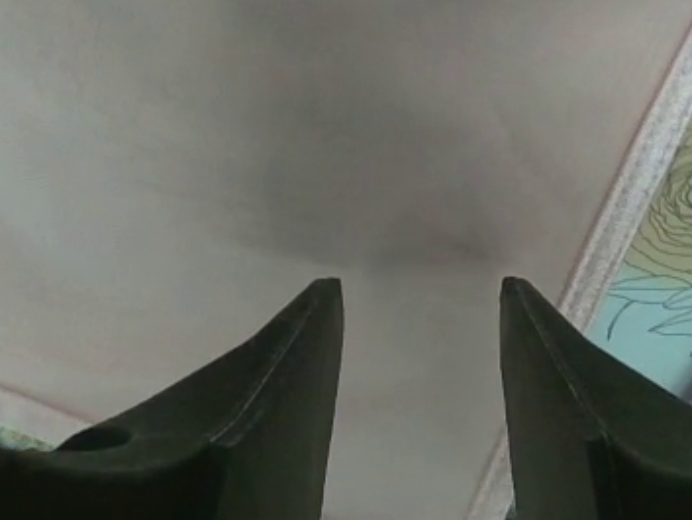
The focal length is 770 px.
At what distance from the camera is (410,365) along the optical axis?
0.174 metres

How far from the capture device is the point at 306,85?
0.136 m

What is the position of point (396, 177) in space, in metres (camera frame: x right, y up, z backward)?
(0.010, 0.016, -0.145)

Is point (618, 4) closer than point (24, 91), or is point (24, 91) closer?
point (618, 4)

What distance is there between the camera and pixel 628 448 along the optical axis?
69 millimetres

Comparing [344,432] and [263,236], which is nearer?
[263,236]

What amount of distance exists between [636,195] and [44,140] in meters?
0.113

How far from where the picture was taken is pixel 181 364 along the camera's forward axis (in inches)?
7.18

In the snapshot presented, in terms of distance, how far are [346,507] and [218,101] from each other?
11.3 cm

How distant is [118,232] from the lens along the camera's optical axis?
6.37 inches

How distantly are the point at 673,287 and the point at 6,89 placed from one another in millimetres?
136

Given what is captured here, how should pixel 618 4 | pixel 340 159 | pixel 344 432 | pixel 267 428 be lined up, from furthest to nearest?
pixel 344 432, pixel 340 159, pixel 618 4, pixel 267 428

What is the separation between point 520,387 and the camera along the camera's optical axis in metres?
0.116

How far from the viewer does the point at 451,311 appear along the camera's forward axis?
163 millimetres

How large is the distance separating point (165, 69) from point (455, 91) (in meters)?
0.052

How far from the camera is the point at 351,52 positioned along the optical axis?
13.1cm

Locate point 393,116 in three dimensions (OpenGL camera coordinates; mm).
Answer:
(9, 26, -137)

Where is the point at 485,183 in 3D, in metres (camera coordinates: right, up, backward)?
(0.026, 0.014, -0.143)

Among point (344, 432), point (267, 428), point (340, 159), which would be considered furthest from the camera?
point (344, 432)

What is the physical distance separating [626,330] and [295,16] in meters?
0.097

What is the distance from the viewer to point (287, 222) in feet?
0.508

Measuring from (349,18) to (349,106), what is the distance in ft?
0.054

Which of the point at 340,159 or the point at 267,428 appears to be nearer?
the point at 267,428
